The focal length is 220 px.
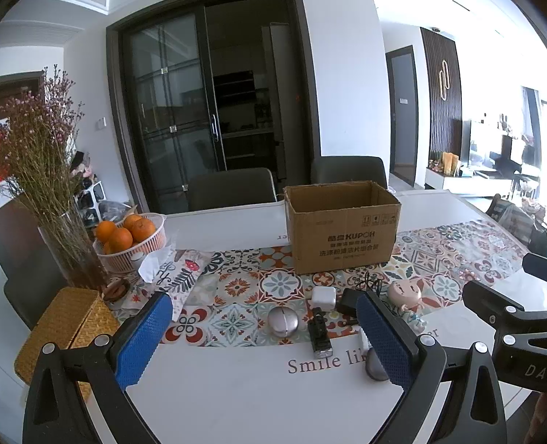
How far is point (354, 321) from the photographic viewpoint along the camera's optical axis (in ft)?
1.13

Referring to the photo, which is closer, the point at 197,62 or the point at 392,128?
the point at 197,62

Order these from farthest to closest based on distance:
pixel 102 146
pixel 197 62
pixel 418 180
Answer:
pixel 418 180 → pixel 102 146 → pixel 197 62

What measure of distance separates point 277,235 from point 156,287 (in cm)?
36.0

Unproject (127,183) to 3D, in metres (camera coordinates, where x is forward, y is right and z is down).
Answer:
(1.589, -1.228, -0.339)

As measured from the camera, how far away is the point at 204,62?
128.8 centimetres

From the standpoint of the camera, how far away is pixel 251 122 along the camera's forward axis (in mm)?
3283

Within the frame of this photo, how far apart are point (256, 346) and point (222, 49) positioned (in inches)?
147.81

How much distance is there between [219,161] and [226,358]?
1565 mm

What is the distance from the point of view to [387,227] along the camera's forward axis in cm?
42.2

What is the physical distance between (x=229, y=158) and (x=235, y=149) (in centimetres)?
17.1

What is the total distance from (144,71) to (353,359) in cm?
206.4

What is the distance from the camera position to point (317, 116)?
4.723 feet

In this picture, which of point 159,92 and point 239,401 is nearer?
point 239,401

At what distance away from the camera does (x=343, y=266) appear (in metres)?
0.47

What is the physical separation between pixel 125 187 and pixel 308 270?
1801 mm

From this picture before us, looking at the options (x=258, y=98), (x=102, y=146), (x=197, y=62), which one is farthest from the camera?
(x=258, y=98)

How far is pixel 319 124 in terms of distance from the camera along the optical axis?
1.47 metres

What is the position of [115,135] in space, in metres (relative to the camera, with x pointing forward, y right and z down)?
(1.385, -1.269, -0.721)

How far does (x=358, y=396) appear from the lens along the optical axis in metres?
0.23

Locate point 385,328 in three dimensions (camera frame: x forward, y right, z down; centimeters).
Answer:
(7.7, 4.7, 4.4)

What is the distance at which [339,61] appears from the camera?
4.096ft

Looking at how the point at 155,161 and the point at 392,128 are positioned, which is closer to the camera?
the point at 155,161
